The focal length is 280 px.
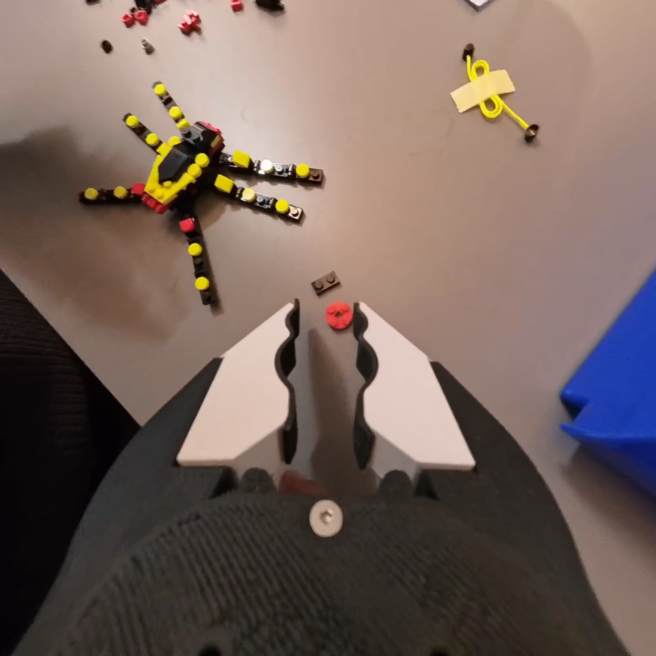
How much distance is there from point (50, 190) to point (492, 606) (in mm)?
323

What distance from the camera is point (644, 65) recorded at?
0.158m

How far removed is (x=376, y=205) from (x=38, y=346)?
23.7 centimetres

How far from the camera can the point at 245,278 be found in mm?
178

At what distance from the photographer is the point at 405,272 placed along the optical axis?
164mm

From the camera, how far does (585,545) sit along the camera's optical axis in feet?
0.438

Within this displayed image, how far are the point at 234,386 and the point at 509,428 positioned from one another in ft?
0.469

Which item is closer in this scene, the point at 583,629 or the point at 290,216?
the point at 583,629

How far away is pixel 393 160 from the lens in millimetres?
174

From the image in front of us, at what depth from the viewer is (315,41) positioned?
0.192 m

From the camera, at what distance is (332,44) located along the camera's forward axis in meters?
0.190

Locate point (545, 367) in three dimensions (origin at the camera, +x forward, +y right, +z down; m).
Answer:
(0.146, 0.115, 0.021)

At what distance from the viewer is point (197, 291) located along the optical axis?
0.181 m

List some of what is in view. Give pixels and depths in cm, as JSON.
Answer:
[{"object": "small round red lego plate", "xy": [339, 316], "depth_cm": 16.6}, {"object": "grey bench", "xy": [426, 230], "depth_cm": 16.5}]

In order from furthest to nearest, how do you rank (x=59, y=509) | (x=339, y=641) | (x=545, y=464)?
(x=59, y=509)
(x=545, y=464)
(x=339, y=641)

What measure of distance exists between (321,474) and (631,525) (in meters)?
0.152

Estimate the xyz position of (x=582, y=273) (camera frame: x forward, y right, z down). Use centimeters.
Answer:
(15.0, 13.8, -2.9)

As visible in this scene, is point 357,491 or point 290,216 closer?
point 357,491
